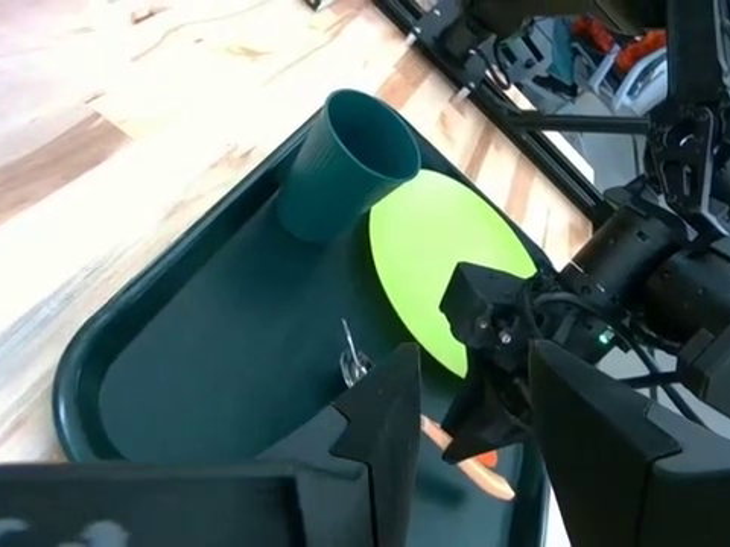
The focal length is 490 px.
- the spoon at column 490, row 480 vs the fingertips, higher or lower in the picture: Lower
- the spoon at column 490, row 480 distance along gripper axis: 20.4 centimeters
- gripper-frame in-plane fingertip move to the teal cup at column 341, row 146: Left: 6.8 centimeters, then up: 2.7 centimeters
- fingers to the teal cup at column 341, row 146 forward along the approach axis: 23.2 centimeters
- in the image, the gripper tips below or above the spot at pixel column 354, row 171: Below
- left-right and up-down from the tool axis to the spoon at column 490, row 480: Right: 3.6 centimeters, then down: 21.9 centimeters
